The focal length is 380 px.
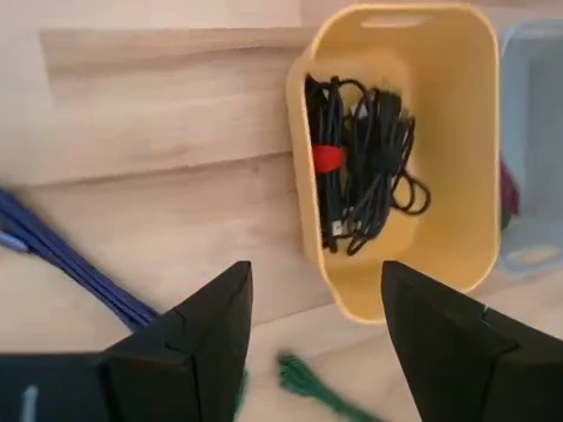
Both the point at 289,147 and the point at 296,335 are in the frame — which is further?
the point at 296,335

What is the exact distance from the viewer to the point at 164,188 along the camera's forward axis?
0.275 metres

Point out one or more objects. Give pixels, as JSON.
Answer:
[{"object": "blue cable", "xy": [60, 252]}]

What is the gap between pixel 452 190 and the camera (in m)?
0.314

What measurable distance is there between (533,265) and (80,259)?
35.9cm

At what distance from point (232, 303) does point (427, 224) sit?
11.67 inches

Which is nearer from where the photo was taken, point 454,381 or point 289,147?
point 454,381

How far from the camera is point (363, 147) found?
0.289 m

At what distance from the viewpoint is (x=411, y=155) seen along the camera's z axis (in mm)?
335

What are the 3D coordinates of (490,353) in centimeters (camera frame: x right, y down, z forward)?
(3.3, 2.2, 5.9)

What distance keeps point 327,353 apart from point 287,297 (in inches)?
2.97

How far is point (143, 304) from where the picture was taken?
27.5 cm

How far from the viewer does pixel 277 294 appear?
0.324 meters

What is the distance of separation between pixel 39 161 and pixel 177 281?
0.406 ft

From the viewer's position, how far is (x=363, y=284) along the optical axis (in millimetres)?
289

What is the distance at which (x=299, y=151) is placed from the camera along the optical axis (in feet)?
0.906

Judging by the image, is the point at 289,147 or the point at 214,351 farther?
the point at 289,147

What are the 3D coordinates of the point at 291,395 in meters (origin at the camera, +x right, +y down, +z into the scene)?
(0.009, 0.171, 0.349)
